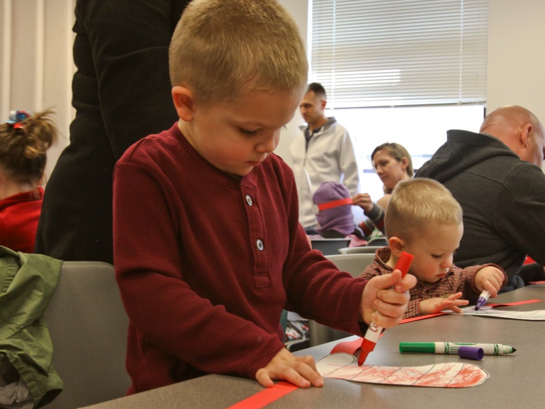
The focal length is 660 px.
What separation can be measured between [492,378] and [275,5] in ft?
2.01

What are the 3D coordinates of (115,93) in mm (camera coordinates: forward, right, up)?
(1289, -305, 215)

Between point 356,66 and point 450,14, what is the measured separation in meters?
1.03

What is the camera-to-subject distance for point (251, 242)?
1027 millimetres

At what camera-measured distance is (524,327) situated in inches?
47.6

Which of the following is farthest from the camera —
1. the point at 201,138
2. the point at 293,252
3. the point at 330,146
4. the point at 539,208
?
the point at 330,146

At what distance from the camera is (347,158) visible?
564cm

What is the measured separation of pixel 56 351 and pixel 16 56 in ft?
17.7

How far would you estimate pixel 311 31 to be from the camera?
6.80 metres

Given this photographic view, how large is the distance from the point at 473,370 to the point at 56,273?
789 mm

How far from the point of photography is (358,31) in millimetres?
6613

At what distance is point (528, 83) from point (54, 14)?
437cm

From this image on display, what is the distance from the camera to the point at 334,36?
22.1 feet

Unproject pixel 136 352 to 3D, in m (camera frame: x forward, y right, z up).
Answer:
(0.99, -0.20, -0.22)

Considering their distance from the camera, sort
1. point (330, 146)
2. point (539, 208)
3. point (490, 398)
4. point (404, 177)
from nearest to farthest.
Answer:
1. point (490, 398)
2. point (539, 208)
3. point (404, 177)
4. point (330, 146)

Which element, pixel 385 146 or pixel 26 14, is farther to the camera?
pixel 26 14

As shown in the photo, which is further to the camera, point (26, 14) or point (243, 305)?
point (26, 14)

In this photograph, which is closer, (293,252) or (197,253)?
(197,253)

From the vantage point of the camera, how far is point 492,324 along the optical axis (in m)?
1.25

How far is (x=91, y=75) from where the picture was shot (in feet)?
4.59

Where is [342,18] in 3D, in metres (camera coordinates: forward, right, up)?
(6.71, 0.71, 1.89)

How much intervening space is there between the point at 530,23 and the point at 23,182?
5078 millimetres

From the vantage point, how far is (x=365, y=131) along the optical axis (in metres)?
6.59
